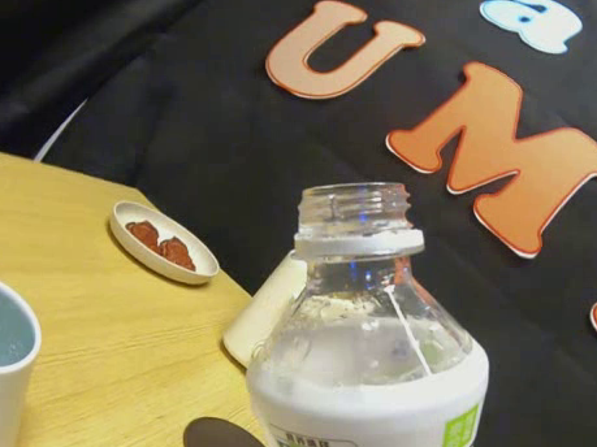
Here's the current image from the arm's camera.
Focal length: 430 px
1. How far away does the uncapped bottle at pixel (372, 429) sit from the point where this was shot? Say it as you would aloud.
Seven centimetres
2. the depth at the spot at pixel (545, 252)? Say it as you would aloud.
Sixty-two centimetres
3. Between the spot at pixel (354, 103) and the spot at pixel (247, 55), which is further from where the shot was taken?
The spot at pixel (247, 55)
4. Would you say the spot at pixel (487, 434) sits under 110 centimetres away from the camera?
Yes
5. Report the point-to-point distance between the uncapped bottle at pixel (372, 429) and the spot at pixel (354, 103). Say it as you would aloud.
Seventy-nine centimetres
